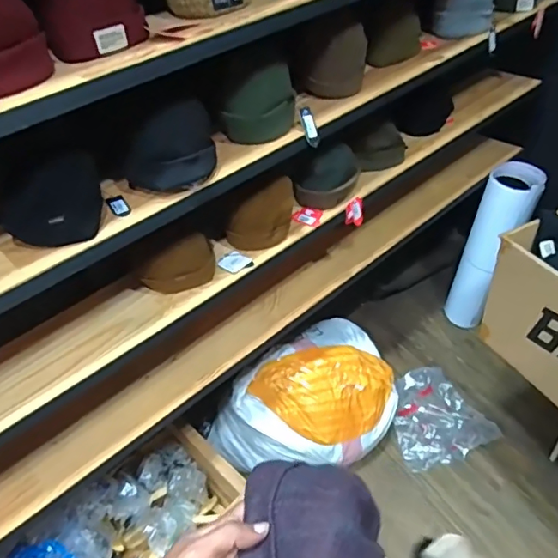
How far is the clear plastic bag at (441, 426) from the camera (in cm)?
166.0
